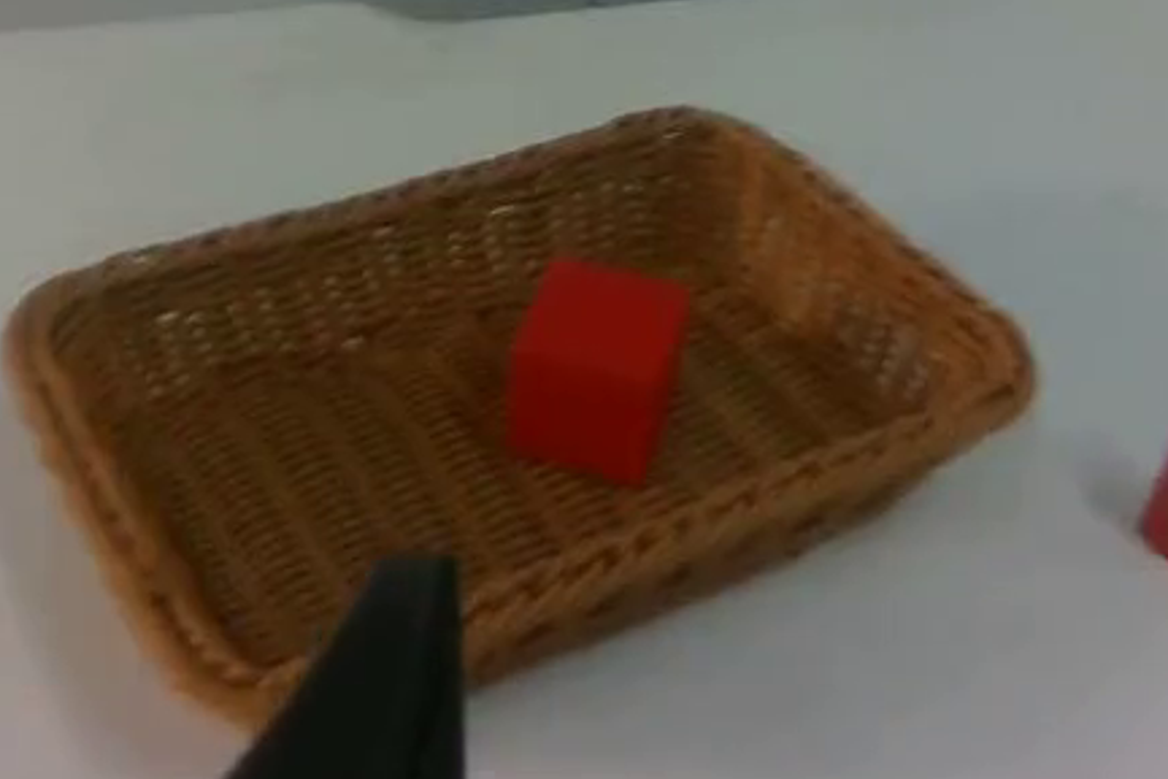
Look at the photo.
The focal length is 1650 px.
If the cube located at (598, 371) and the basket located at (358, 225) were each laid flat in a case, which would need the longer case, the cube located at (598, 371) or the basket located at (358, 225)?
A. the cube
B. the basket
B.
Would a person facing the camera need to reach to their right to get the basket located at (358, 225)?
A. no
B. yes
B.
Moving the basket located at (358, 225) away from the photo's centre by pushing: which side is the pusher on, right or left?
A. right
B. left
A.
In a smallest-to-largest lineup, would putting the cube located at (598, 371) before the basket located at (358, 225) be a mistake?
A. no
B. yes
A.
